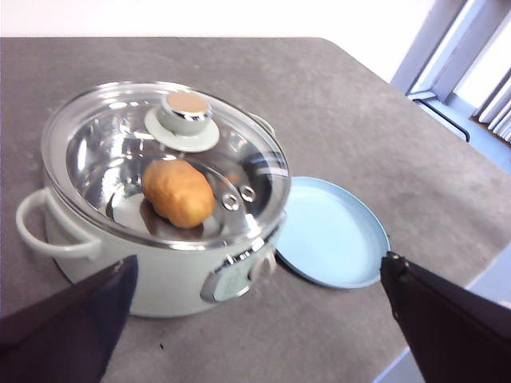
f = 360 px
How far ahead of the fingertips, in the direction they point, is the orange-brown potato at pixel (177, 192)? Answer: 0.24 metres.
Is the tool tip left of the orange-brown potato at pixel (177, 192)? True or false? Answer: False.
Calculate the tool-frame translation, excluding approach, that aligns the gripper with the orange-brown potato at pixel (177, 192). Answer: Left by 0.09 metres and down by 0.06 metres.
